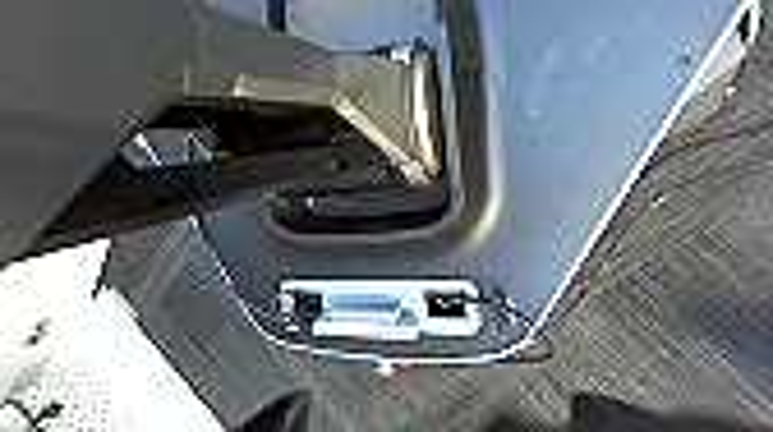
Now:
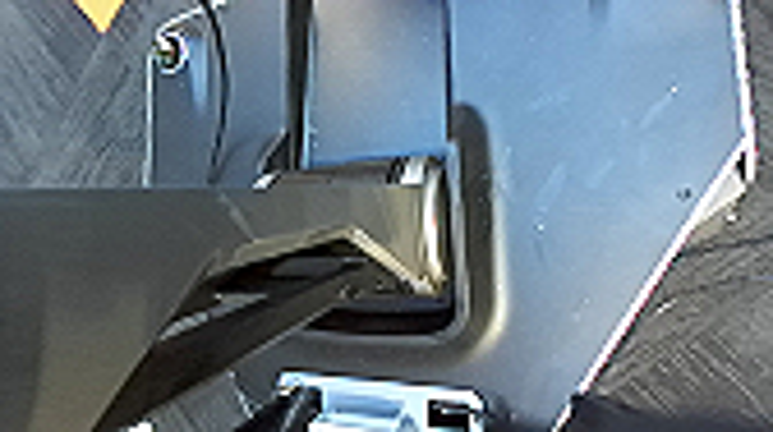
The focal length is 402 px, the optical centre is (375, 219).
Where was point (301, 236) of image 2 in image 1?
[282, 86]
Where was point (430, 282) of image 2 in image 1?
[424, 172]
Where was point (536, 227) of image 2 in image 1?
[530, 112]
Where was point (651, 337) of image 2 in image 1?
[642, 236]
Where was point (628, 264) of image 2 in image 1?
[622, 140]
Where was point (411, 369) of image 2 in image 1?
[408, 265]
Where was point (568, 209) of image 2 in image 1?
[562, 89]
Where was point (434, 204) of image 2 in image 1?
[424, 92]
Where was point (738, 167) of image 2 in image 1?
[739, 29]
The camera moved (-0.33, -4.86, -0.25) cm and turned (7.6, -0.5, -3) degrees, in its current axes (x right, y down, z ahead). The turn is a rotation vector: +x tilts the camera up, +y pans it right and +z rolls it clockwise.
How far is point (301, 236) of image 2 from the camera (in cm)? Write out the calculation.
In image 1: (282, 86)
Lens distortion: small
With the camera's turn undone = (282, 86) rotated by (-7.6, 0.5, 3) degrees = (294, 139)
Shift in y = 139 - 236 = -97 px
Pixels from centre = 139 - 219 = -80 px
Depth = (focal length * move down - pixels from centre * move ahead) / shift = (402 * (-4.86) - (-80) * (-0.25)) / (-97) = (-1953.72 - 20) / (-97) = -1973.72 / (-97) = 20.3 cm
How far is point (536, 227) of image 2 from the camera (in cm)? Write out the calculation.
In image 1: (530, 112)
Lens distortion: small
With the camera's turn undone = (530, 112) rotated by (-7.6, 0.5, 3) degrees = (534, 175)
Shift in y = 175 - 227 = -52 px
Pixels from centre = 175 - 219 = -44 px
Depth = (focal length * move down - pixels from centre * move ahead) / shift = (402 * (-4.86) - (-44) * (-0.25)) / (-52) = (-1953.72 - 11) / (-52) = -1964.72 / (-52) = 37.8 cm
